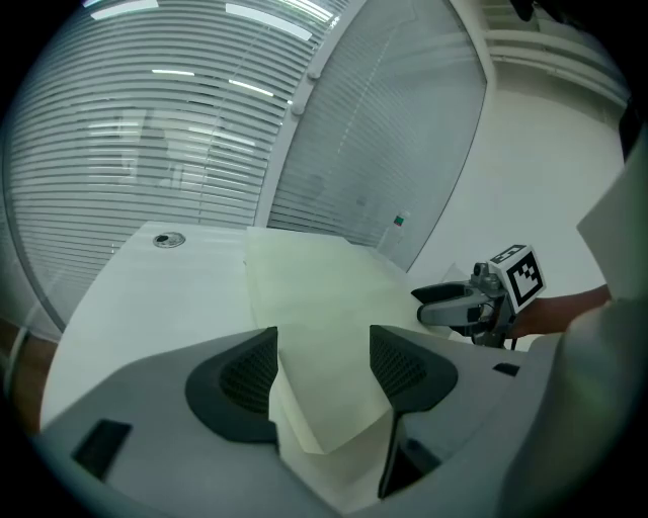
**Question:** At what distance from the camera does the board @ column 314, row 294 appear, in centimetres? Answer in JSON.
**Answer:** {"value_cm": 13.8}

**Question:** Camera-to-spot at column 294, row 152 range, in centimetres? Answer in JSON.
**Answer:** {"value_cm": 36.3}

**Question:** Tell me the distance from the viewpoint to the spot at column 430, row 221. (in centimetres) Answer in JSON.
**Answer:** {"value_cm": 91.8}

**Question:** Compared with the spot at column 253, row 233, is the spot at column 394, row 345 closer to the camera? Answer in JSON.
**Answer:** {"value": true}

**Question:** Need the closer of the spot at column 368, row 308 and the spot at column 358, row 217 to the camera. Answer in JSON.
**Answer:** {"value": "spot at column 368, row 308"}

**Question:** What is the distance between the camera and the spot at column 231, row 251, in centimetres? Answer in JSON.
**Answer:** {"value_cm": 29.0}

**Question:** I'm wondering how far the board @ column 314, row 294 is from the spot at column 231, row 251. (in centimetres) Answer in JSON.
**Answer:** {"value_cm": 24.3}

